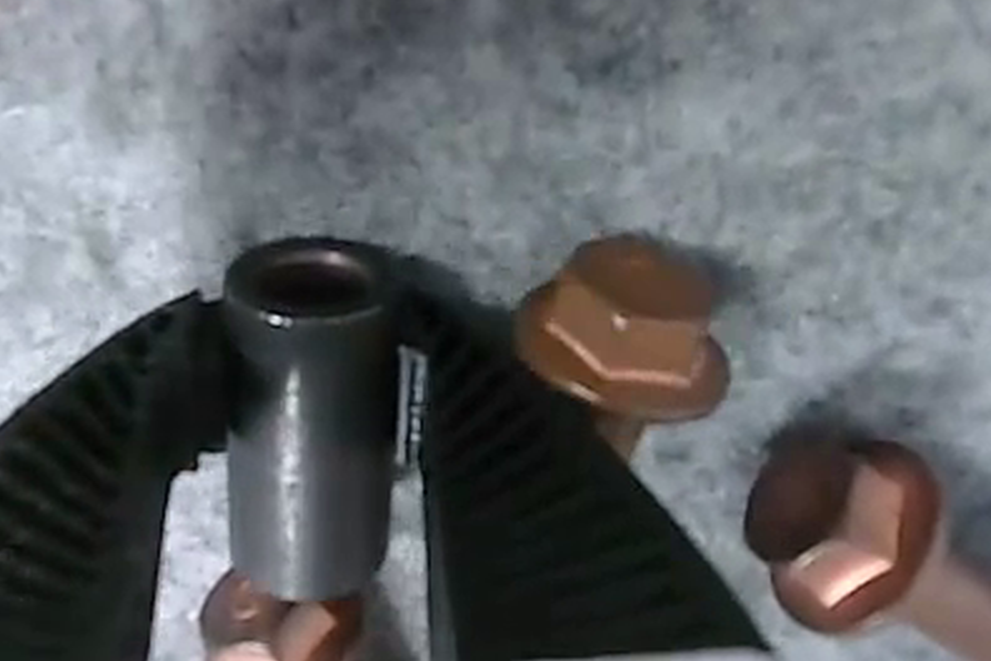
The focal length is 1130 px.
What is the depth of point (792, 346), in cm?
10.9
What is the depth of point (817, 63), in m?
0.097
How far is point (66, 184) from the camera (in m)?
0.106
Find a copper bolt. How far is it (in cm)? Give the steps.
Position in the image: (614, 331)
Endpoints: (560, 268), (709, 409)
Apparent size = sqrt((709 - 560)**2 + (409 - 268)**2) = 205 px
Real size ~ 1.8 cm
Depth = focal length * real size / apparent size = 1130 * 1.8 / 205 = 9.9 cm
